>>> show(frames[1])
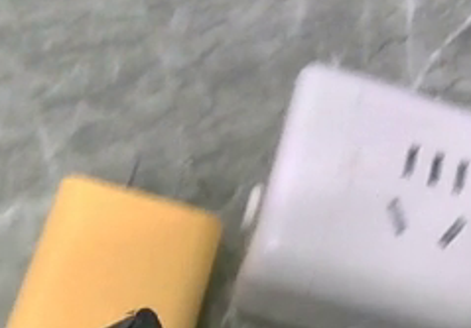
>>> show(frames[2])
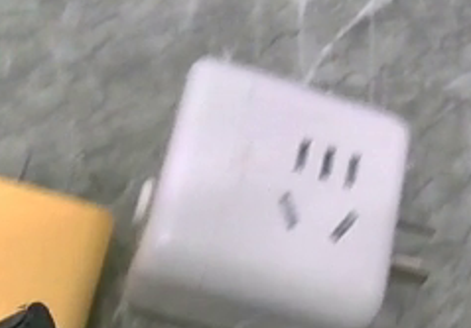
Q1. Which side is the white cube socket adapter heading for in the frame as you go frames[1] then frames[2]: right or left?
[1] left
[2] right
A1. [1] left

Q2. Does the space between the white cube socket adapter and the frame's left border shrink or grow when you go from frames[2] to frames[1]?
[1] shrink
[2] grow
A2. [2] grow

